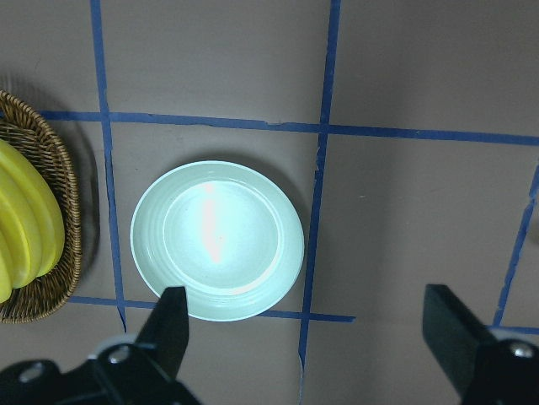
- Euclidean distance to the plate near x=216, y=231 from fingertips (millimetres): 310
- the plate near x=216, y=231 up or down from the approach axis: down
